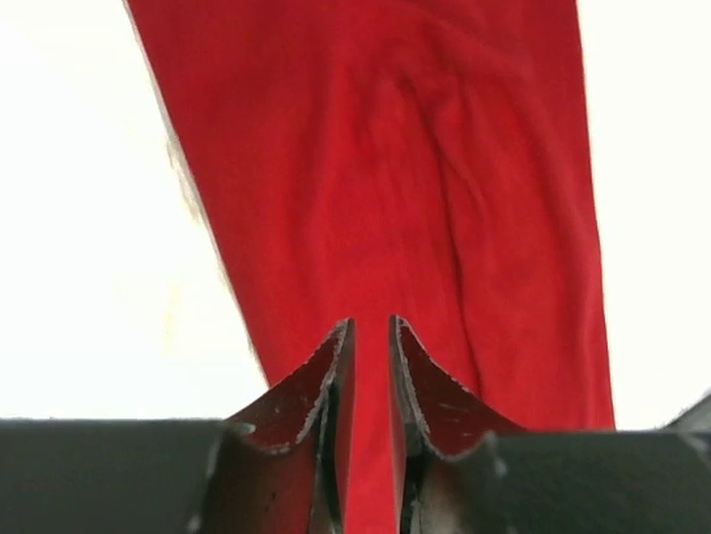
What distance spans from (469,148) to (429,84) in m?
0.04

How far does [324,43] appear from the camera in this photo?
0.24m

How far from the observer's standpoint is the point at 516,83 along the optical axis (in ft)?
0.94

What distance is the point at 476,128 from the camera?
11.23 inches

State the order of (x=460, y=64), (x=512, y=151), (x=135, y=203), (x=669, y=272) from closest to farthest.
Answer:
(x=135, y=203) < (x=460, y=64) < (x=512, y=151) < (x=669, y=272)

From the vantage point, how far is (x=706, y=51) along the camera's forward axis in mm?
354

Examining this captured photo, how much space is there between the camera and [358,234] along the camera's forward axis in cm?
27.5

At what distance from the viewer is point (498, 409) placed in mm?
351

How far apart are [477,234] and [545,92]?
93 mm

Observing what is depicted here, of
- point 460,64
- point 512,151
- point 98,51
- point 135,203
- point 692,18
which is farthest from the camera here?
point 692,18

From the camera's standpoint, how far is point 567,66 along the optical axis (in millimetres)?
299

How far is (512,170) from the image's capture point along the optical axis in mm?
304

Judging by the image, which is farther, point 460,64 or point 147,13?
point 460,64

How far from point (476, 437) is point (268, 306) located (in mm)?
207

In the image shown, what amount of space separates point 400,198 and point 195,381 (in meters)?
0.14

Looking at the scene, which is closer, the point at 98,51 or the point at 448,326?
the point at 98,51

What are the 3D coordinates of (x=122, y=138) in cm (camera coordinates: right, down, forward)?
(-10.1, -5.6, 22.5)

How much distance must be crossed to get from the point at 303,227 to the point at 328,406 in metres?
0.18

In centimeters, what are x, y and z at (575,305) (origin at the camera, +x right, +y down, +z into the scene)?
(15.6, 2.7, 35.5)

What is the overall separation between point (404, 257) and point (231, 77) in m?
0.13

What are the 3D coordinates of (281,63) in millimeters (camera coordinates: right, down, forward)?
(-34, -94, 236)

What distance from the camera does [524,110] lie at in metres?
0.29

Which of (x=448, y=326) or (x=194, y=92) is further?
(x=448, y=326)
